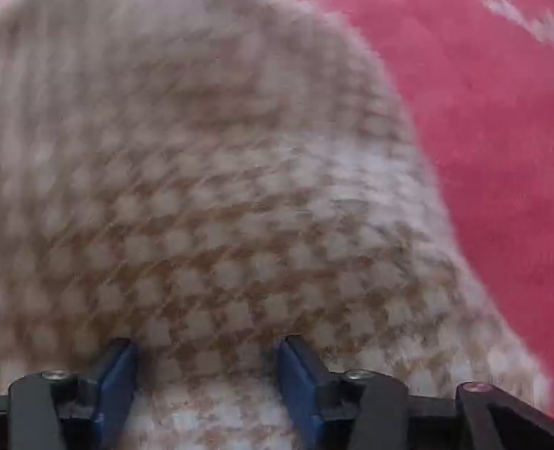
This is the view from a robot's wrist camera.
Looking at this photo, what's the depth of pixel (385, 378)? About 10.0 cm.
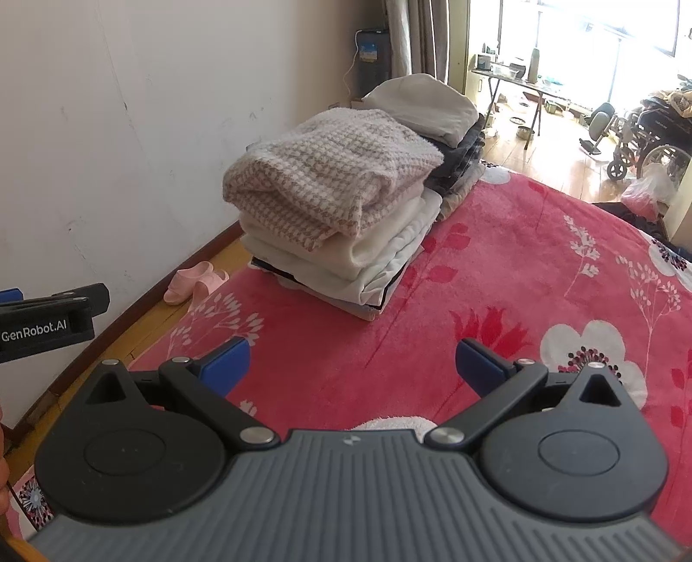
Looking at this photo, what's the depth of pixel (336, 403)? About 39.9 cm.
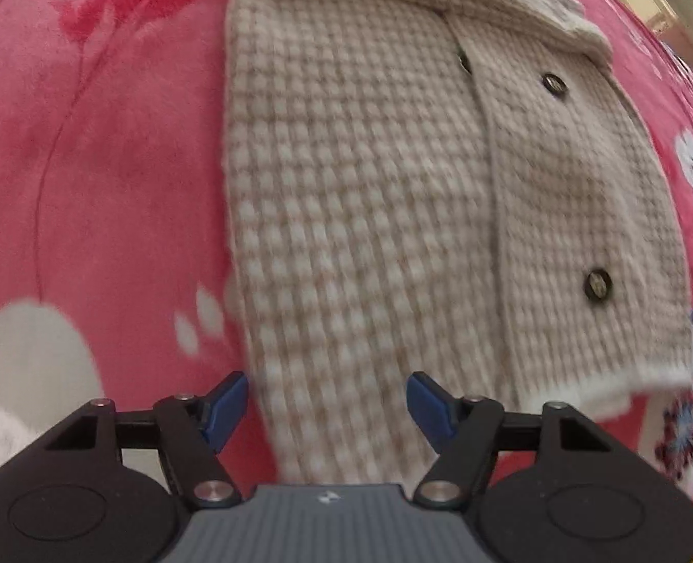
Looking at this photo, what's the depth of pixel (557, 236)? About 22.9 cm.
